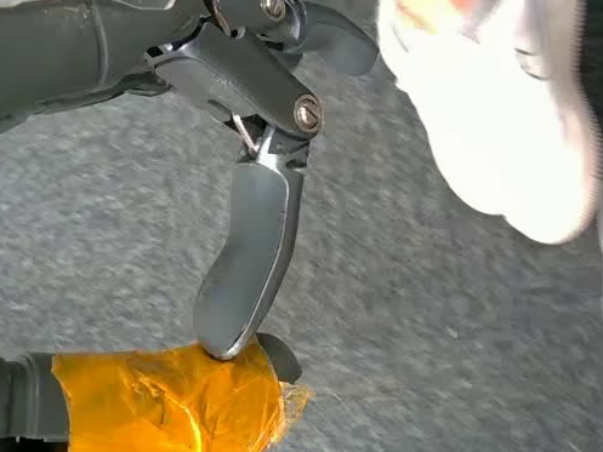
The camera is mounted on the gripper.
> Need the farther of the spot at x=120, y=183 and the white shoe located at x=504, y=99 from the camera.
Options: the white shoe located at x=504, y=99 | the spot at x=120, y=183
the spot at x=120, y=183
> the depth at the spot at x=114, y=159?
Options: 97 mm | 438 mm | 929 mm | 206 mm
929 mm
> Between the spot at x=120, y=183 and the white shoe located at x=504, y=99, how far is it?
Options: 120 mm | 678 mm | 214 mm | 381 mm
678 mm
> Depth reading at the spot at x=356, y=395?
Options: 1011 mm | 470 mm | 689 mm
689 mm
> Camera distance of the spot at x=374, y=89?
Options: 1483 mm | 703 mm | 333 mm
703 mm
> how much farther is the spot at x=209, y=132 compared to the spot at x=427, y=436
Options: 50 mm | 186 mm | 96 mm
186 mm
